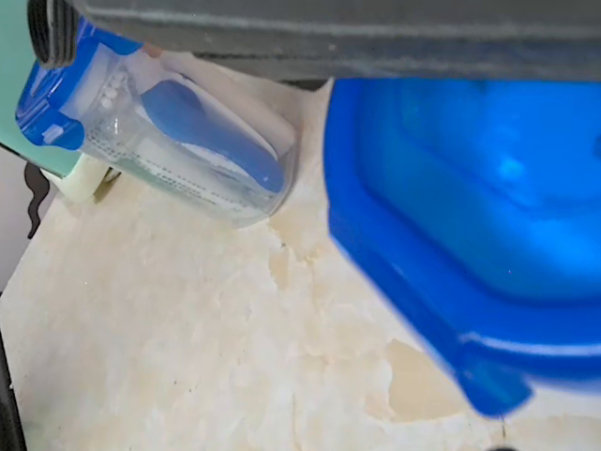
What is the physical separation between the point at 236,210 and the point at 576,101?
30.5 cm

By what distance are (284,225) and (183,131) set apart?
81 millimetres

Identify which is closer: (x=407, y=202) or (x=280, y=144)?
(x=407, y=202)

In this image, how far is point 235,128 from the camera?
1.145 feet

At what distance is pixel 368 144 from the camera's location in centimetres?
10.4

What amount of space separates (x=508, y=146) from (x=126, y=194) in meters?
0.511

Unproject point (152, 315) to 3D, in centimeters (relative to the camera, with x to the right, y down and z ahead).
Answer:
(-10.5, 5.5, 44.2)

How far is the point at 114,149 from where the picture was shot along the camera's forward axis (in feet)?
1.053

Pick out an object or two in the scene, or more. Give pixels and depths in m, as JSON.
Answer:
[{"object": "blue toothbrush", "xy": [210, 138], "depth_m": 0.337}]

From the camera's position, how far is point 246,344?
35.5 centimetres

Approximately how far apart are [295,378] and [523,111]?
0.815 feet

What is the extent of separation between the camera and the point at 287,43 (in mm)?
89

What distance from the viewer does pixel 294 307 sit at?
33.6 centimetres

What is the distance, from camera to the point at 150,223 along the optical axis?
49.9cm

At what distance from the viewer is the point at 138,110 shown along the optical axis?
12.19 inches

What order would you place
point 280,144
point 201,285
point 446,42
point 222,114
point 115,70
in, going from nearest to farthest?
point 446,42 < point 115,70 < point 222,114 < point 280,144 < point 201,285

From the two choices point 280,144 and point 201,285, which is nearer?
point 280,144

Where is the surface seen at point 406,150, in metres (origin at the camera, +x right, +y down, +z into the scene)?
(0.016, -0.011, 0.098)
